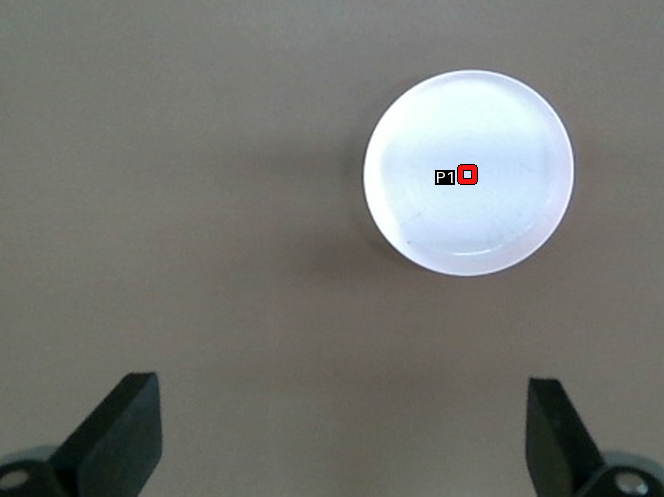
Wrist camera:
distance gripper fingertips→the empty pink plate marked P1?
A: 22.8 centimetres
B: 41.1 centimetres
B
